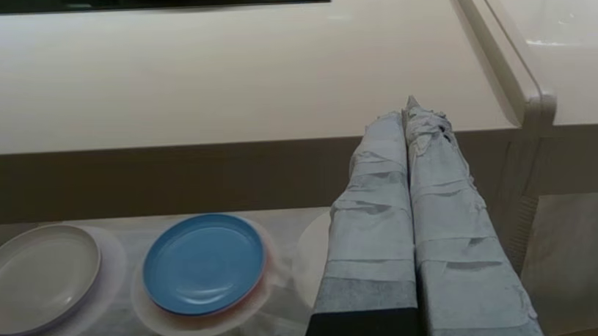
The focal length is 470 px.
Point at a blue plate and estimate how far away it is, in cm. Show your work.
Location: (205, 260)
Endpoints: (144, 282), (264, 247)
Apparent span = sqrt((264 - 144)^2 + (282 - 247)^2) = 125 px
Real span ≈ 19.2 cm
Distance from the camera = focal length * real span / apparent span = 470 * 19.2 / 125 = 72.2 cm
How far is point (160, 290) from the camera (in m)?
0.737
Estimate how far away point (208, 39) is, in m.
0.527
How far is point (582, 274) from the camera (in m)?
0.748
